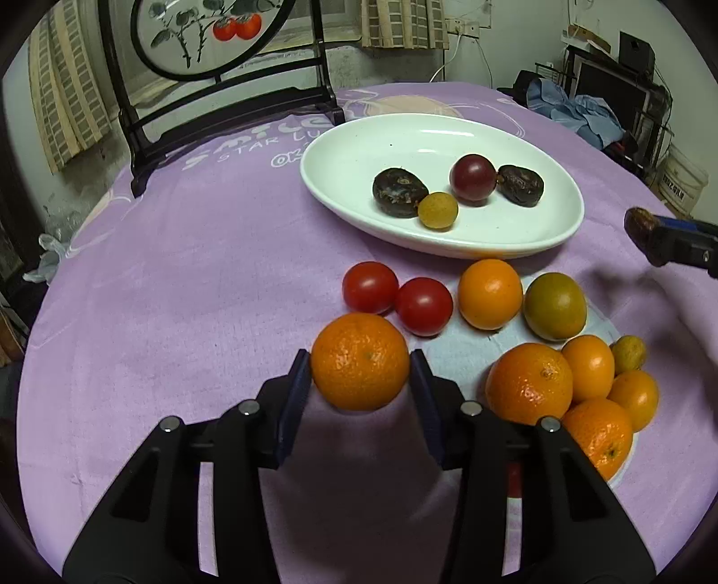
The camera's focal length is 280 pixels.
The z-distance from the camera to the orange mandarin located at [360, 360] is 4 in.
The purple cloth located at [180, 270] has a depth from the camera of 7 in.
